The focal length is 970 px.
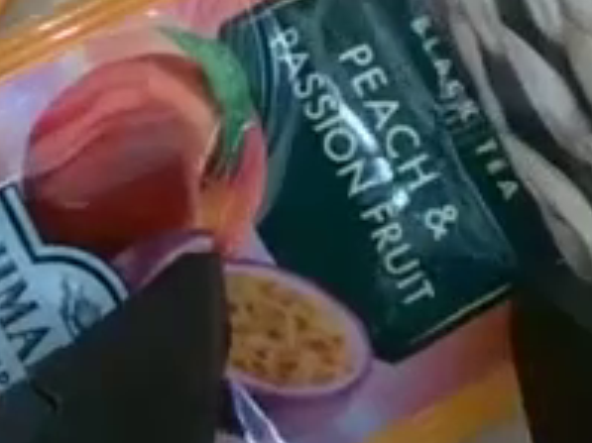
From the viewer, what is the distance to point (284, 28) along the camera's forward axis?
0.320 feet

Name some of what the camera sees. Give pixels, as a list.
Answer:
- sachet (182, 224)

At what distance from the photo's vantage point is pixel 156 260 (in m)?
0.097

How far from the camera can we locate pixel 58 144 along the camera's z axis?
95 millimetres

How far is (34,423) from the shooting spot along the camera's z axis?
6.9 centimetres

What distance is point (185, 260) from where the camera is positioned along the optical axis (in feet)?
0.316
